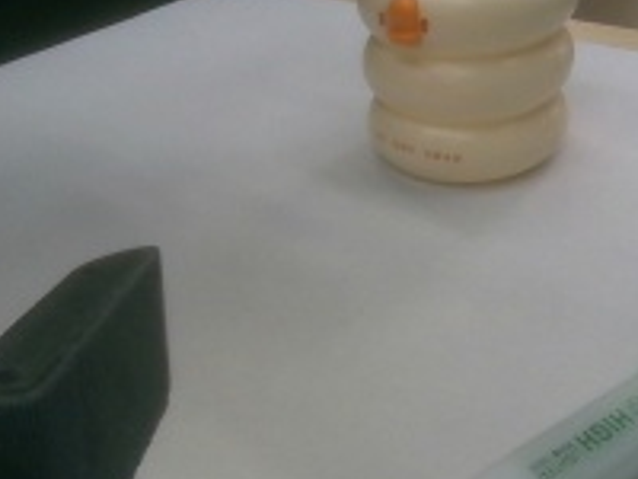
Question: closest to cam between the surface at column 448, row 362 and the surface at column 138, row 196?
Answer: surface at column 448, row 362

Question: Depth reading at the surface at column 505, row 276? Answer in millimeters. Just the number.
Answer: 279

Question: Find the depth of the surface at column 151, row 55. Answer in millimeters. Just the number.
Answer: 539

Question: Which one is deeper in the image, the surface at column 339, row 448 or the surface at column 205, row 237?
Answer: surface at column 205, row 237

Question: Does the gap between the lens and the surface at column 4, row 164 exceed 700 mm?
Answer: Nope

